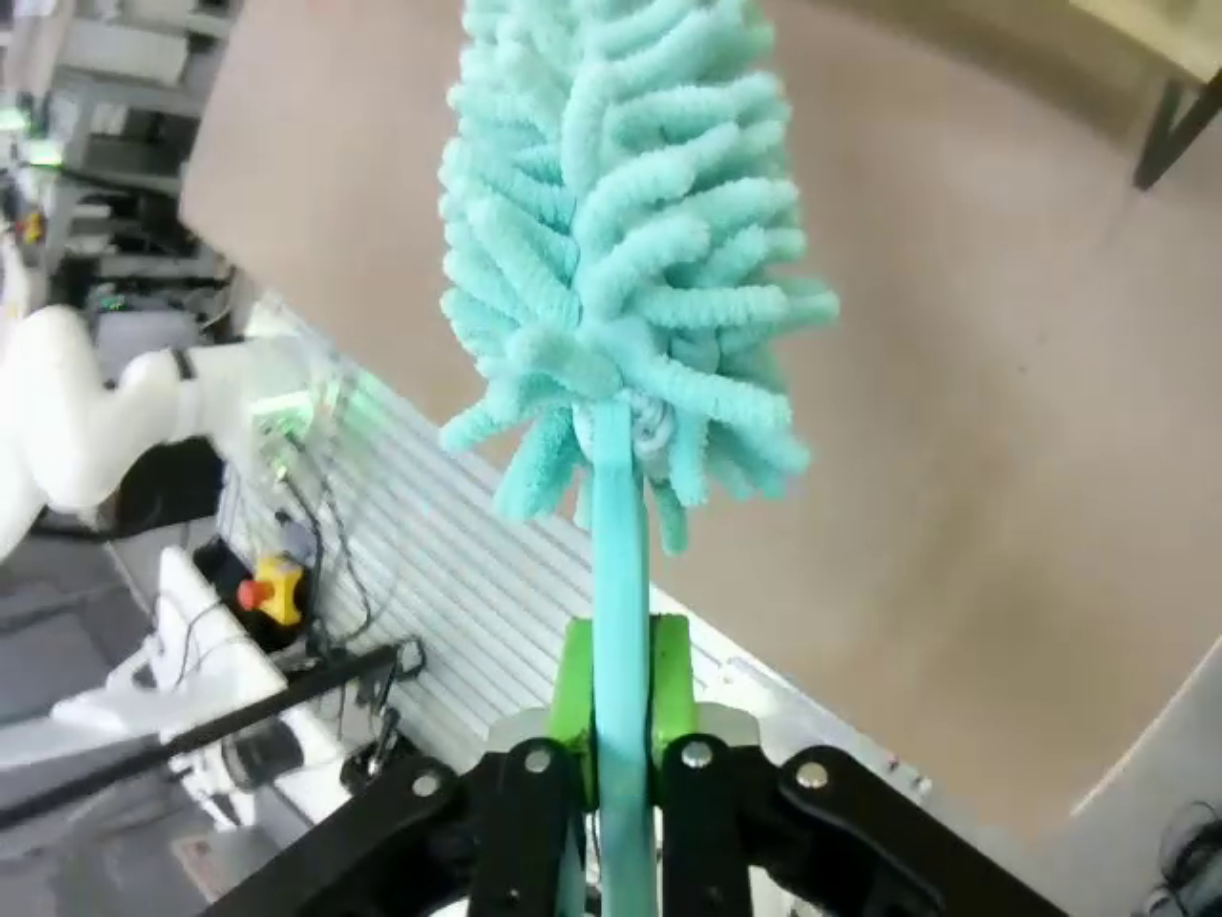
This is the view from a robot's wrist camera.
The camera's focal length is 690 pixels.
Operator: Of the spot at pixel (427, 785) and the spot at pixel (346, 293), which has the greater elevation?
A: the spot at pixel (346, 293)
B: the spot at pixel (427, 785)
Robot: B
